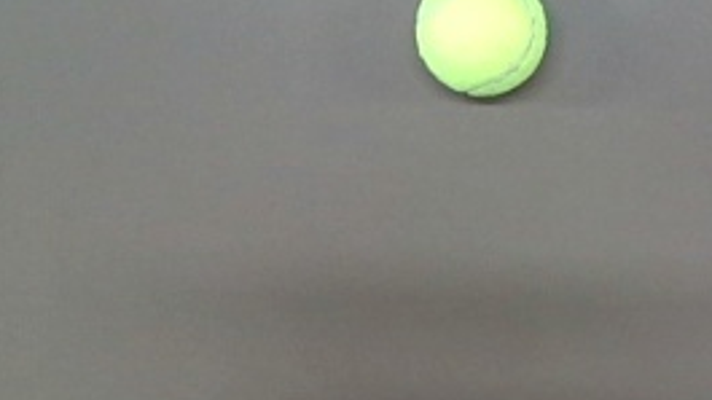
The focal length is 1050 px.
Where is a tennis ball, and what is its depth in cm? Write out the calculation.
Pixel: (479, 20)
Edge pixels: (417, 30), (546, 30)
Size in the image = 546 − 417 = 129 px
Actual size ≈ 6.4 cm
Distance = focal length × actual size / size in the image = 1050 × 6.4 / 129 = 52.1 cm
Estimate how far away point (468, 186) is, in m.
0.576
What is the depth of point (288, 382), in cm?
60.0
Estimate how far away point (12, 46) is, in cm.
57.0
